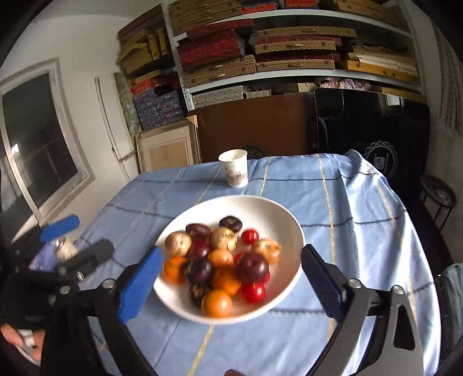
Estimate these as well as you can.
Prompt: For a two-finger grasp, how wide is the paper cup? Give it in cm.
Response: 6 cm

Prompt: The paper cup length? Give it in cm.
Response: 10 cm

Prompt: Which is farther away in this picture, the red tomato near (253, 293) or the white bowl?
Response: the white bowl

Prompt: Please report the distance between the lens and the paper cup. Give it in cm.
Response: 45 cm

